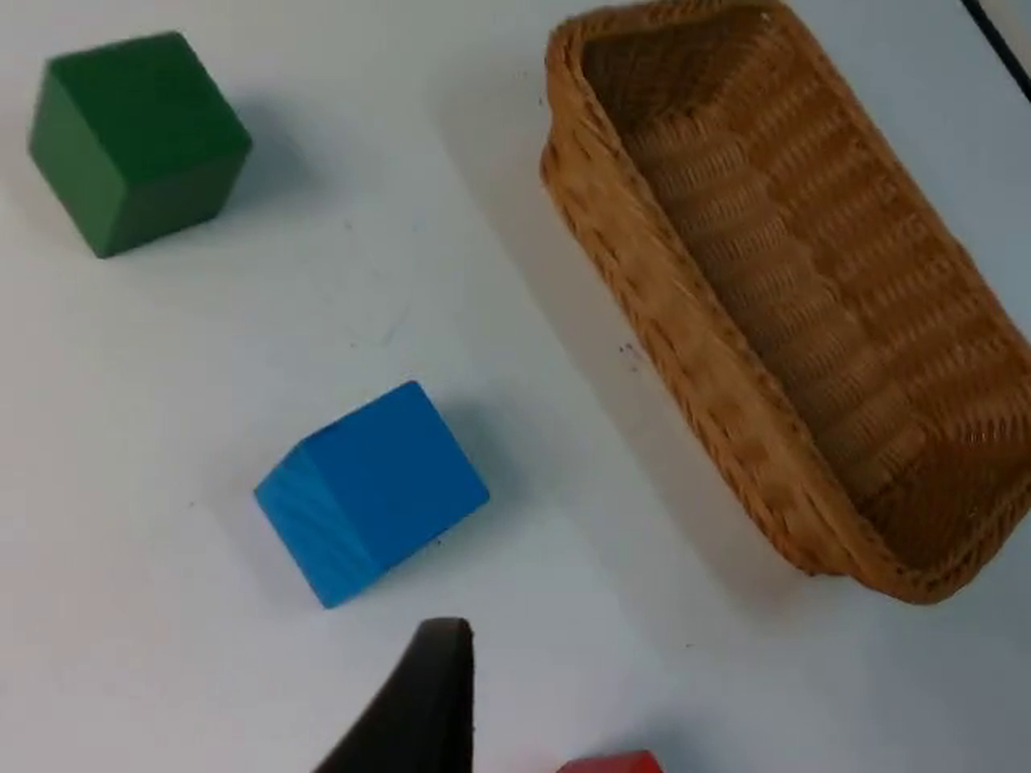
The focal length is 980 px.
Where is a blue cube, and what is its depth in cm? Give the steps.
Pixel: (380, 482)
Opposite edges: (285, 545), (453, 440)
Span in pixels = √((453 − 285)² + (545 − 440)²) = 198 px
Physical span ≈ 6.9 cm
Depth = focal length × physical span / span in pixels = 980 × 6.9 / 198 = 34.2 cm
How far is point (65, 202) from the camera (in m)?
0.356
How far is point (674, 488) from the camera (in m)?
0.445
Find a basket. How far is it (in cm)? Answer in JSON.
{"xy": [835, 350], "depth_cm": 53.5}
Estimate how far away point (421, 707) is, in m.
0.090
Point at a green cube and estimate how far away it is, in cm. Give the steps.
Pixel: (140, 145)
Opposite edges: (53, 190), (215, 84)
Span in pixels = √((215 − 53)² + (190 − 84)²) = 194 px
Physical span ≈ 6.9 cm
Depth = focal length × physical span / span in pixels = 980 × 6.9 / 194 = 34.9 cm
